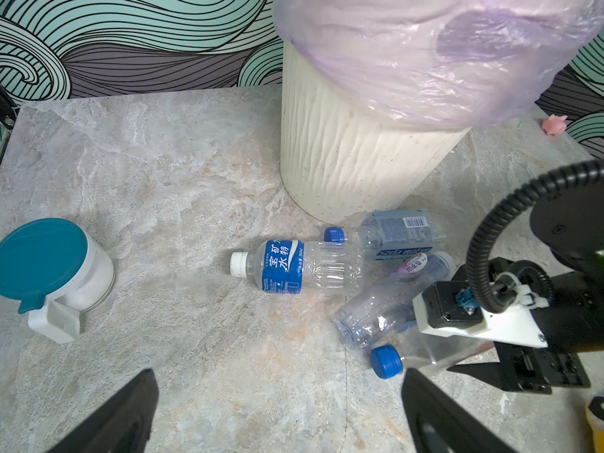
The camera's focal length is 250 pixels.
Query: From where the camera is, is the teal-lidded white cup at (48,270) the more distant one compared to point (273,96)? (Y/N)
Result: N
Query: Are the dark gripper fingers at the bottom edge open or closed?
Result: Open
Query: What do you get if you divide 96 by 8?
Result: Dividing 96 by 8 gives 12.
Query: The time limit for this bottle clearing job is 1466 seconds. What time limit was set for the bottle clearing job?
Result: 1466 seconds
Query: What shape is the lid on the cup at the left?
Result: Round
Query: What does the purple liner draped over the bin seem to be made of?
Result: Thin plastic
